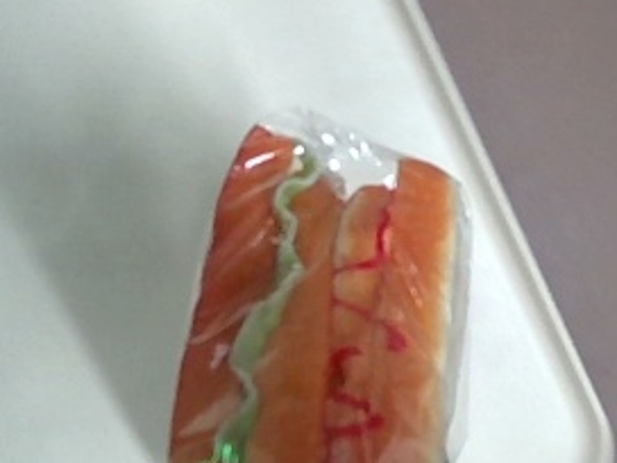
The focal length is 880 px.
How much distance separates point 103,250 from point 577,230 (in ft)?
0.603

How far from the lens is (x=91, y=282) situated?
1.100ft

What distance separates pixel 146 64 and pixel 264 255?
0.671 ft

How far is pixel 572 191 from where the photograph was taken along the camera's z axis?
0.341m

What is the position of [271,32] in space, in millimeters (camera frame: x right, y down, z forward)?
(-14, -76, 330)

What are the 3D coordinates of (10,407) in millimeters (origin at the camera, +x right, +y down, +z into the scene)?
(-110, 65, 337)

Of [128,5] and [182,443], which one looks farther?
[128,5]

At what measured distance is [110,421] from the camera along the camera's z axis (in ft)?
1.112

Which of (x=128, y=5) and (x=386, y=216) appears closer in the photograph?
(x=386, y=216)

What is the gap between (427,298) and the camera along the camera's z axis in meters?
0.135

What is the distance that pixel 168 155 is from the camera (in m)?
0.332

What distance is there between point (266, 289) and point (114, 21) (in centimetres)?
21.8

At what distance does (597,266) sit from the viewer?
34.4 cm

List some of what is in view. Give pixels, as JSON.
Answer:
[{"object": "clear-wrapped triangular sandwich", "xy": [314, 409]}]

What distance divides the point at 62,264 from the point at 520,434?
188 mm

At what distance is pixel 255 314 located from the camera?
0.138m

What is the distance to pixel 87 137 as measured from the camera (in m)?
0.331
